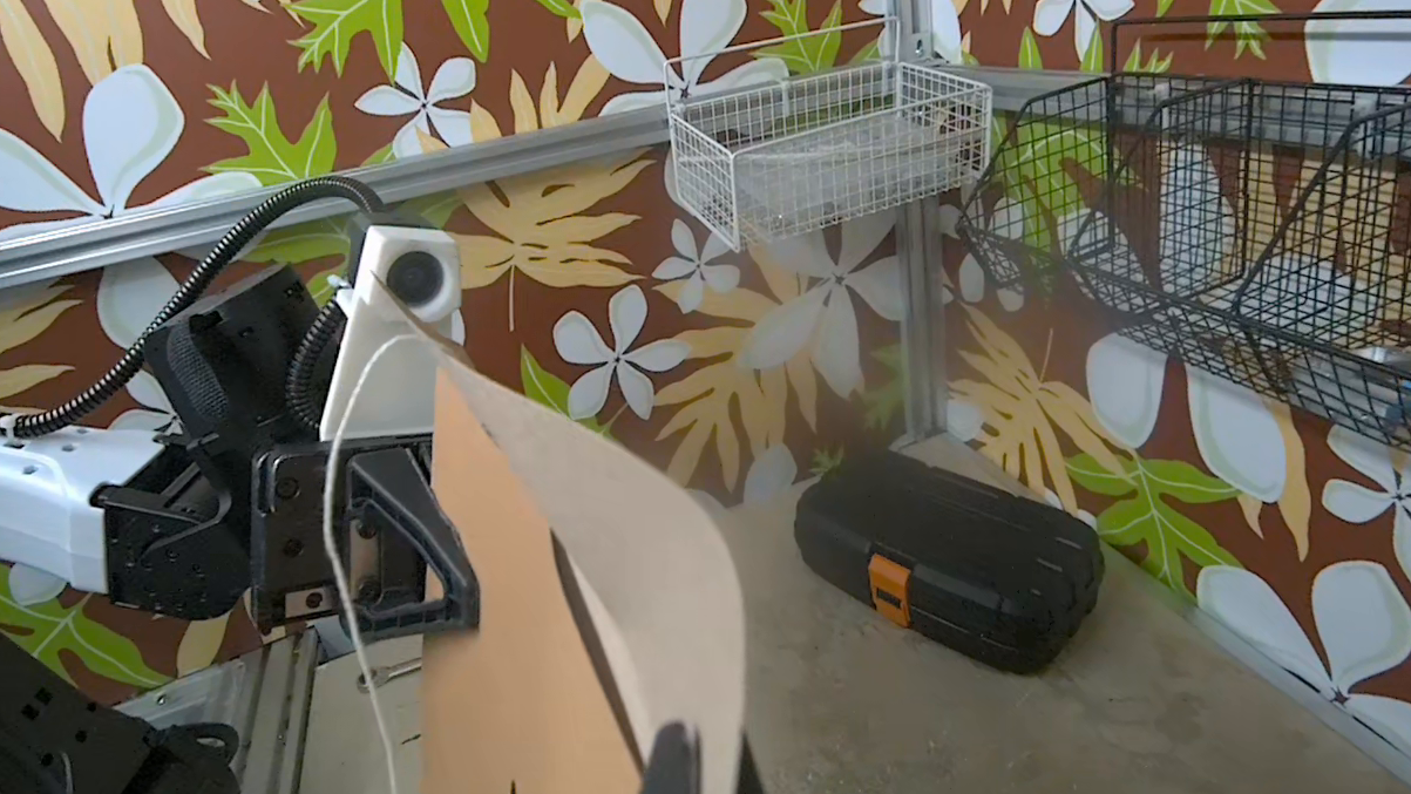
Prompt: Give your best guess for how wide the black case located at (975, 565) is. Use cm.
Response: 14.2

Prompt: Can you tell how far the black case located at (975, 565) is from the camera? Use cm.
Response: 64.5

